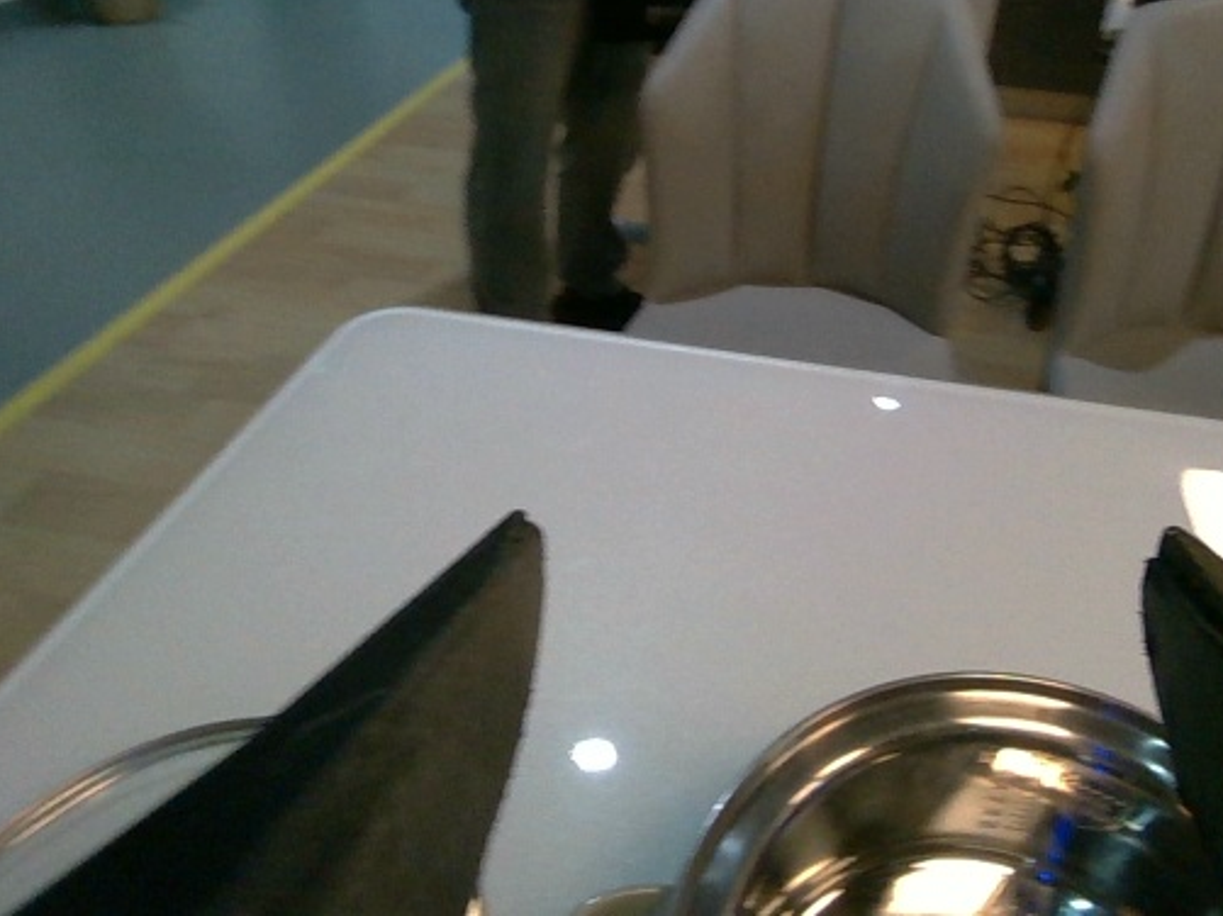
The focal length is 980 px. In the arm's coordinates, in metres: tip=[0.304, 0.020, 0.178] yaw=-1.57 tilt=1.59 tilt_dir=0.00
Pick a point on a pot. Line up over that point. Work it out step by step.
Pot: pixel (948, 819)
Spot straight below the gripper: below the picture
Error right in the picture ~ 0.083 m
Error up in the picture ~ 0.150 m
Picture right, in the arm's axes = (cos(yaw), sin(yaw)) = (cos(-1.57), sin(-1.57)) = (0.001, -1.000)
Picture up, in the arm's axes = (-sin(yaw), cos(yaw)) = (1.000, 0.001)
Move = error right * picture right + error up * picture up = 0.083 * (0.001, -1.000) + 0.150 * (1.000, 0.001) = (0.150, -0.083) m
New position = tip + move = (0.304, 0.020) + (0.150, -0.083) = (0.454, -0.063) m
Length of the move = sqrt(0.150**2 + (-0.083)**2) = 0.171 m
Lined up before the move (within 0.02 m)? 0.171 >= 0.02, so no
